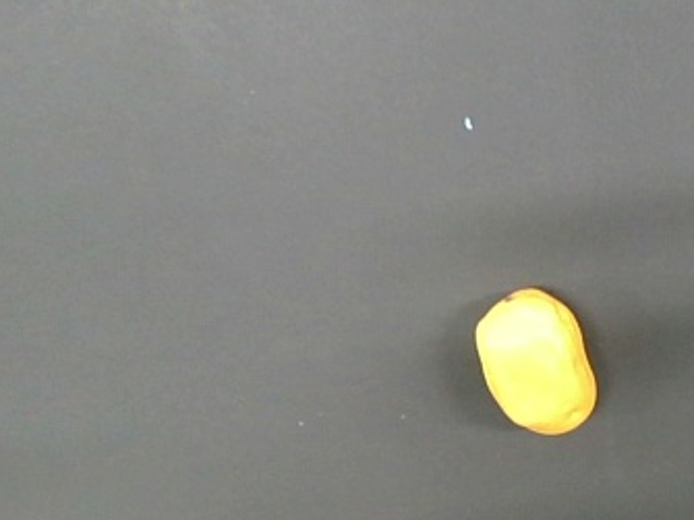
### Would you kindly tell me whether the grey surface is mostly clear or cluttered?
Mostly clear

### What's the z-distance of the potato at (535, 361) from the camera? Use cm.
Around 45.8 cm

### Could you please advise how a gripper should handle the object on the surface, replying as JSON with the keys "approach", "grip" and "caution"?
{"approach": "from above", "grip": "close gently across the narrower sides", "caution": "the rounded shape may roll or slip, so avoid nudging it before closing"}

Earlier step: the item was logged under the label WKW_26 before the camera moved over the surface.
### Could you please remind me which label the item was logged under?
The item was logged under the label WKW_26.

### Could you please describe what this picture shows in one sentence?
A rounded, bright yellow object, possibly a potato, rests on a plain dark grey surface with a few tiny pale specks on it.

